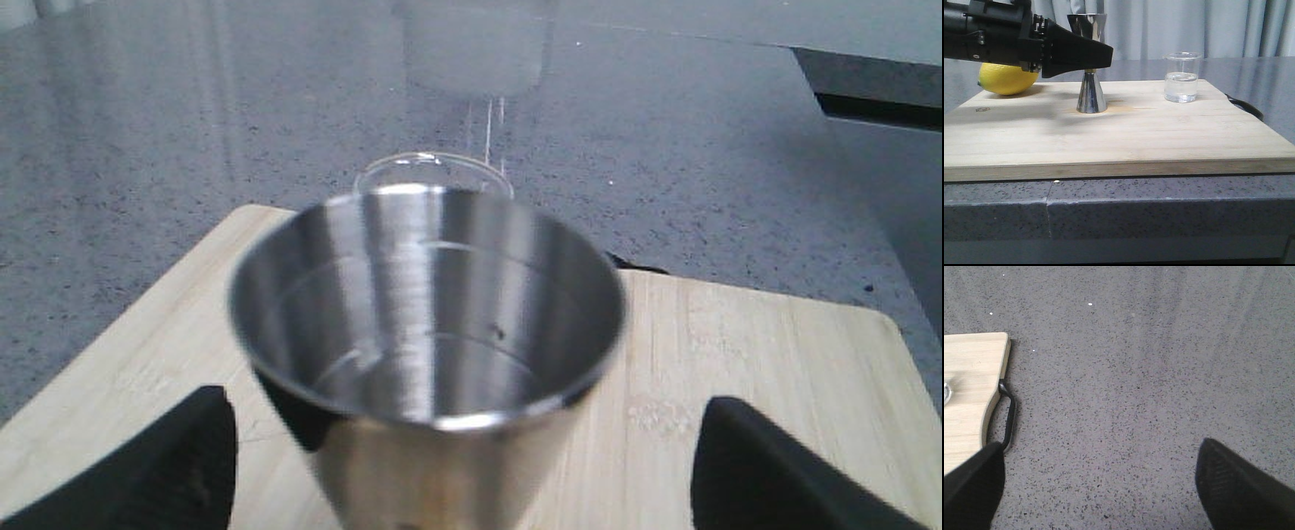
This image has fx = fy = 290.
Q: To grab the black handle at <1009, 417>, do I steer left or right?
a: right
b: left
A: b
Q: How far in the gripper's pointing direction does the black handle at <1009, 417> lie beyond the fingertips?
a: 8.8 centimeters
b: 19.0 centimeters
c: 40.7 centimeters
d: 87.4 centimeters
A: b
